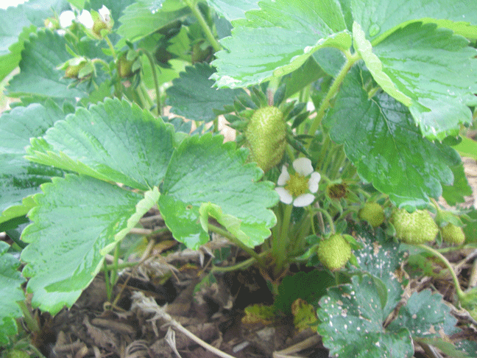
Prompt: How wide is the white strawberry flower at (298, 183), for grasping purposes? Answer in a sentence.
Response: It measures about 1.0 inches.

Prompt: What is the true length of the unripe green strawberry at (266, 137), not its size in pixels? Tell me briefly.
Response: Looks like 1.2 inches.

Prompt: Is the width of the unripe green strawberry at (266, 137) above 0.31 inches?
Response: yep

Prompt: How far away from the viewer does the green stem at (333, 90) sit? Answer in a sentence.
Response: The camera is 8.8 inches from the green stem at (333, 90).

